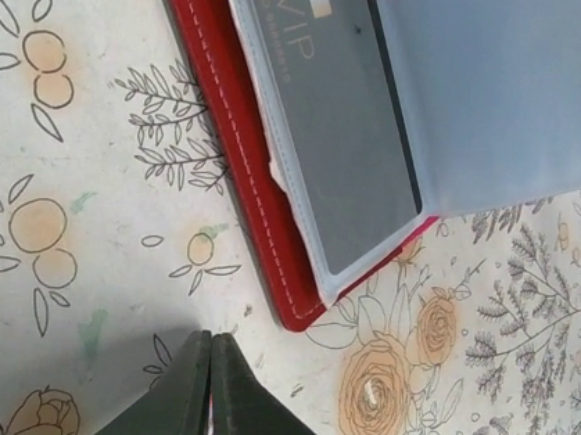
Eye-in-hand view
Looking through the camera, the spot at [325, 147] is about 6.7 inches away.
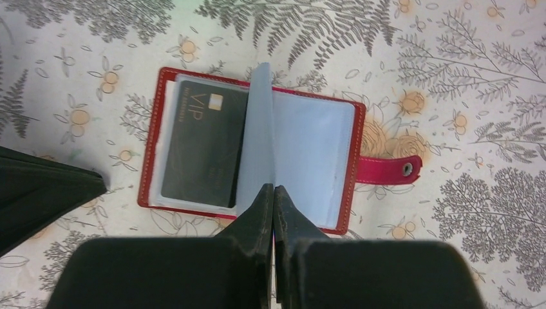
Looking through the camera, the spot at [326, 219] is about 8.4 inches away.
